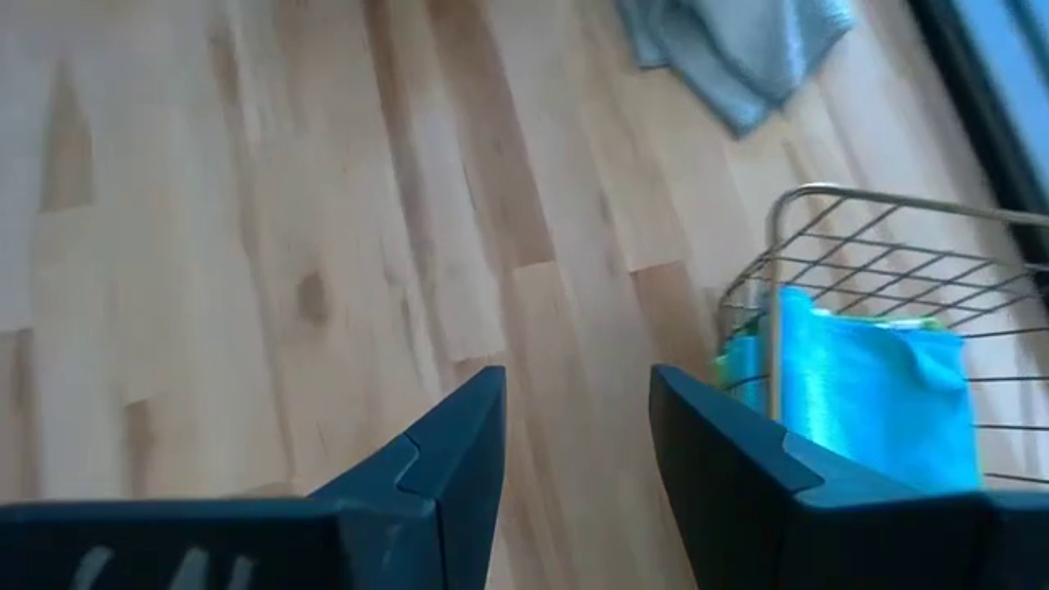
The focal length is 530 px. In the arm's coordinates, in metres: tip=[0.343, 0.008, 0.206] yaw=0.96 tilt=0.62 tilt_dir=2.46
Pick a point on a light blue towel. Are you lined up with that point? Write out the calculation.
Light blue towel: at (876, 402)
Where the gripper would land if lowered straight down: (527, 422)
Offset right in the picture ≈ 0.191 m
Offset up in the picture ≈ 0.010 m
Picture right, in the arm's axes = (cos(yaw), sin(yaw)) = (cos(0.96), sin(0.96)) = (0.574, 0.819)
Picture up, in the arm's axes = (-sin(yaw), cos(yaw)) = (-0.819, 0.574)
Move = offset right * picture right + offset up * picture up = 0.191 * (0.574, 0.819) + 0.010 * (-0.819, 0.574) = (0.101, 0.162) m
Target = tip + move = (0.343, 0.008) + (0.101, 0.162) = (0.444, 0.170) m
Distance to move = sqrt(0.101^2 + 0.162^2) = 0.191 m
Lined up (within 0.02 m)? 0.191 >= 0.02, so no
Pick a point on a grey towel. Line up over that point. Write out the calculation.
Grey towel: at (741, 46)
Where the gripper would land if lowered straight down: (527, 422)
Offset right in the picture ≈ 0.150 m
Offset up in the picture ≈ 0.260 m
Picture right, in the arm's axes = (cos(yaw), sin(yaw)) = (cos(0.96), sin(0.96)) = (0.574, 0.819)
Picture up, in the arm's axes = (-sin(yaw), cos(yaw)) = (-0.819, 0.574)
Move = offset right * picture right + offset up * picture up = 0.150 * (0.574, 0.819) + 0.260 * (-0.819, 0.574) = (-0.127, 0.272) m
Target = tip + move = (0.343, 0.008) + (-0.127, 0.272) = (0.216, 0.280) m
Distance to move = sqrt((-0.127)^2 + 0.272^2) = 0.300 m
Lined up before the move (within 0.02 m)? 0.300 >= 0.02, so no
